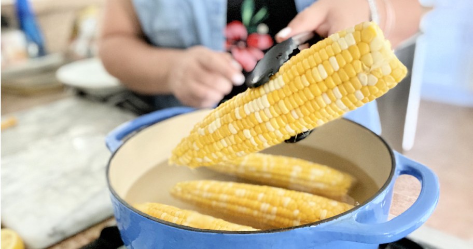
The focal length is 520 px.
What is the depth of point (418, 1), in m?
0.441
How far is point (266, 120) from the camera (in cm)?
46.3
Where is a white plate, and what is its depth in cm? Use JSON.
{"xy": [87, 76], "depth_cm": 115.2}
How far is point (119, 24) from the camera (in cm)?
93.8
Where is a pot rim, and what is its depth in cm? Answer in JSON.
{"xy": [257, 232], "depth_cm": 40.9}
